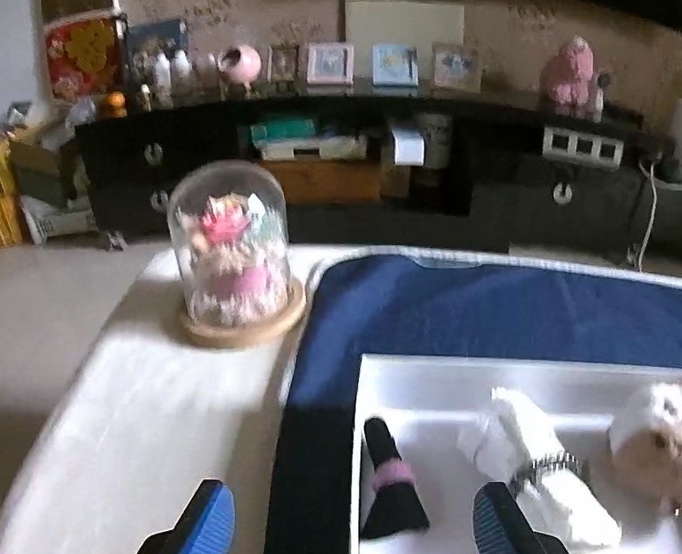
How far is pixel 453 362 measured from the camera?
303 mm

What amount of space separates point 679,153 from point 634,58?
474 millimetres

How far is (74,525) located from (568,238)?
4.324 ft

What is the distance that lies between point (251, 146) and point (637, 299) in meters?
1.095

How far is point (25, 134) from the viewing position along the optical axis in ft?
4.598

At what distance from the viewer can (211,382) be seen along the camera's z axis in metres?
0.360

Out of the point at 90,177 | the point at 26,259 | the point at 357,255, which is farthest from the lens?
the point at 26,259

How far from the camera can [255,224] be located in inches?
14.96

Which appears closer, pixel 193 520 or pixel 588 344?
pixel 193 520

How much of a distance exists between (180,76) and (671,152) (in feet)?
4.764

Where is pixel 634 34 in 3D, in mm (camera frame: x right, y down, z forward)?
(989, -911, 1268)

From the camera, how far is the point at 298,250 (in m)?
0.535

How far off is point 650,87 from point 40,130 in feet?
7.083

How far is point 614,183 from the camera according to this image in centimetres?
113.9

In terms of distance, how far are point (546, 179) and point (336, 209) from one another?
0.575 m

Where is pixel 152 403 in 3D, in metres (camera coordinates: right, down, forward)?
(-0.150, 0.095, 0.341)

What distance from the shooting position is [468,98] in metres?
1.144

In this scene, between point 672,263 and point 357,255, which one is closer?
point 357,255

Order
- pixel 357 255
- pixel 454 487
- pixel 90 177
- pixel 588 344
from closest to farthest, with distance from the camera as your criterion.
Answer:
1. pixel 454 487
2. pixel 588 344
3. pixel 357 255
4. pixel 90 177

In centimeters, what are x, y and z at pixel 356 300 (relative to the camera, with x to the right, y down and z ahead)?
(1.4, 2.2, 43.8)

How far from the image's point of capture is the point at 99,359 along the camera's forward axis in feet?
1.267

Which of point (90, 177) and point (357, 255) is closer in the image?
point (357, 255)

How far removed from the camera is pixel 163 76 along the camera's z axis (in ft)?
4.328
